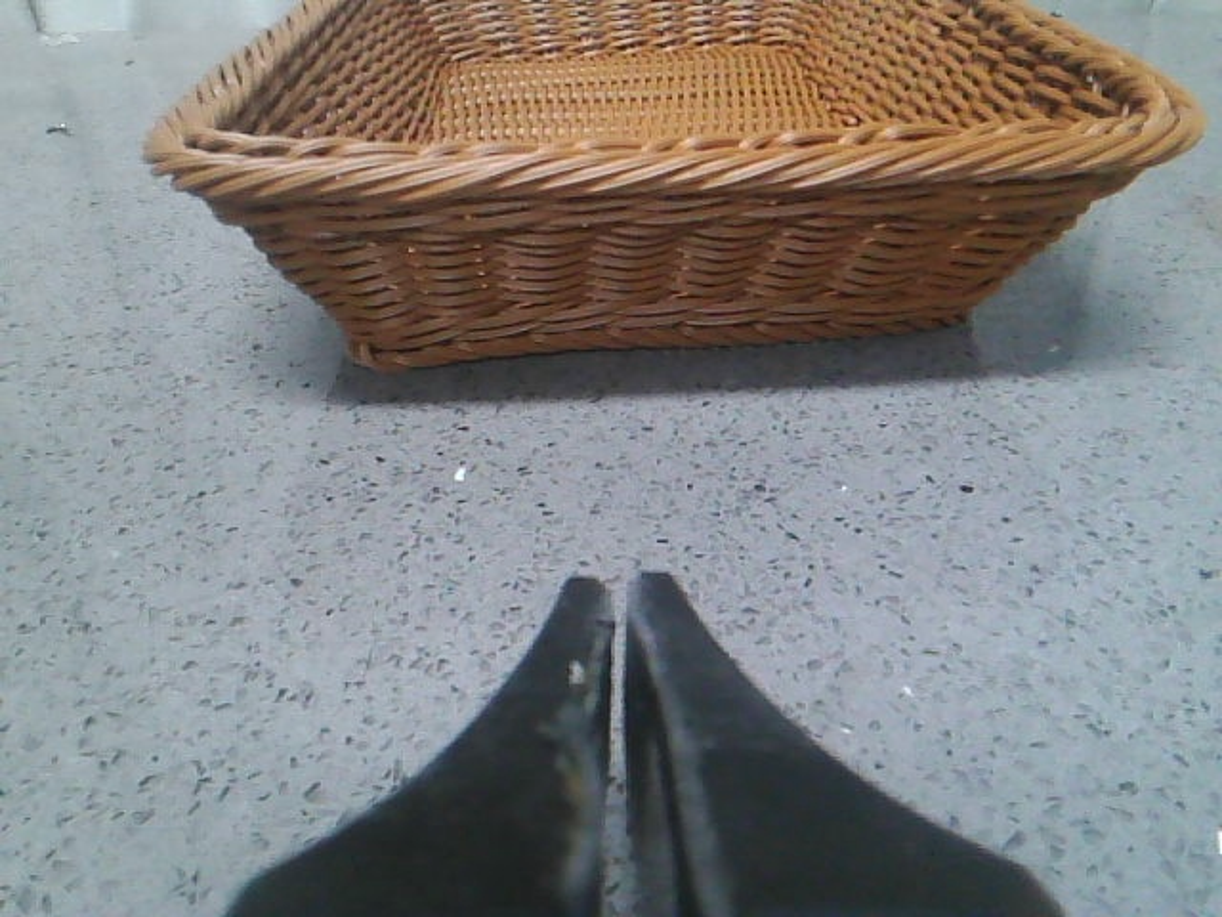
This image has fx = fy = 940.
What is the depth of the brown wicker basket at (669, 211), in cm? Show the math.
True span ≈ 21.0 cm
Edges: (172, 185), (1129, 185)
Span in the image = 1129 - 172 = 957 px
Distance from the camera = focal length · true span / span in the image = 940 · 21.0 / 957 = 20.6 cm
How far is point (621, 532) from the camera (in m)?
0.20
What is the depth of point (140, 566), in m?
0.20
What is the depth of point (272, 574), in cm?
19.4
